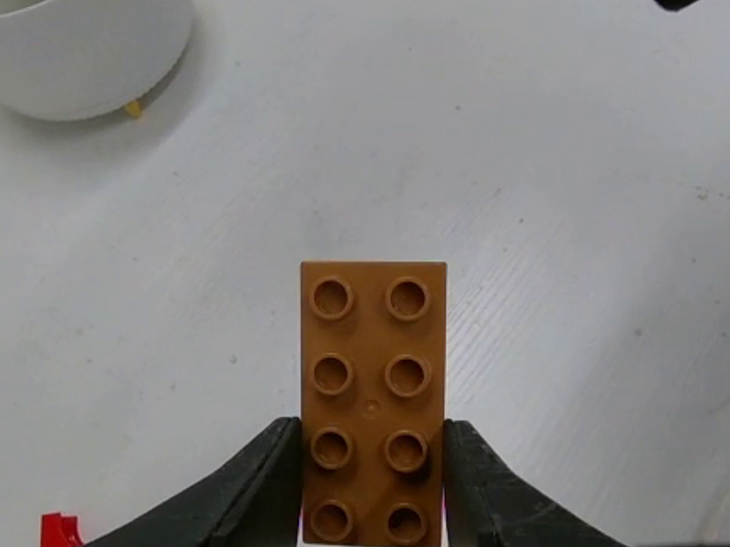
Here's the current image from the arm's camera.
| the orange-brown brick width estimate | 3 centimeters. |
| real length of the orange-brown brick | 6 centimeters. |
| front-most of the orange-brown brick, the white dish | The orange-brown brick. |
